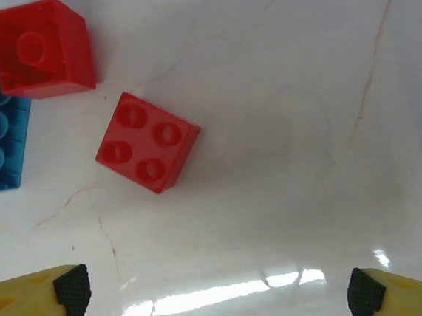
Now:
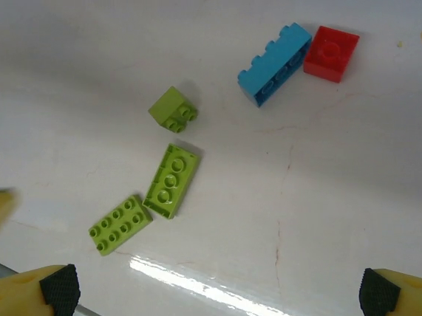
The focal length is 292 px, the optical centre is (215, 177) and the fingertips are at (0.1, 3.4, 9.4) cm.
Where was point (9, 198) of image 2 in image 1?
out of view
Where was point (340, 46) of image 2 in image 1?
[39, 33]
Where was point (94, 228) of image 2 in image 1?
out of view
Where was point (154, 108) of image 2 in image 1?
out of view
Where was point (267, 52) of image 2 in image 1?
out of view
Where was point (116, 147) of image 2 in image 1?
out of view
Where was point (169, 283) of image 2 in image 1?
out of view
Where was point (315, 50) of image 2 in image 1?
[16, 62]
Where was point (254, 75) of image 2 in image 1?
out of view
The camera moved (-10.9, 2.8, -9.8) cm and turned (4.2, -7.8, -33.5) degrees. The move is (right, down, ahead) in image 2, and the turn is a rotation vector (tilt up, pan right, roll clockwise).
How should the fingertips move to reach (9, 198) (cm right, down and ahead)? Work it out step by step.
Same point in image 1: out of view, so can't triangulate
Depth by eye ≈ 13.6 cm
Right of the camera = (x - centre x) * depth / focal length = (9 - 215) * 13.6 / 292 = -9.6 cm
Down from the camera = (y - centre y) * depth / focal length = (198 - 177) * 13.6 / 292 = 1.0 cm
Offset = (right, down, depth) - fingertips = (-9.6, 1.0, 13.6) - (0.1, 3.4, 9.4) = (-9.7, -2.4, 4.2) cm
Between the fingers? no
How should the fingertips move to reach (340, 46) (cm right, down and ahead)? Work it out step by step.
Same point in image 1: (39, 33)
Lens distortion: small
With the camera's turn undone = (39, 33) rotated by (-4.2, 7.8, 33.5) degrees = (184, 8)
Disparity in x = 184 - 340 = -156 px
Pixels from centre = 184 - 215 = -31 px
Depth = (focal length * move right - pixels from centre * move ahead) / disparity = (292 * (-10.9) - (-31) * (-9.8)) / (-156) = (-3182.8 - 303.8) / (-156) = -3486.6 / (-156) = 22.3 cm
Right of the camera ≈ 9.7 cm
Down from the camera ≈ -10.1 cm
Offset = (right, down, depth) - fingertips = (9.7, -10.1, 22.3) - (0.1, 3.4, 9.4) = (9.6, -13.5, 12.9) cm
Between the fingers? no
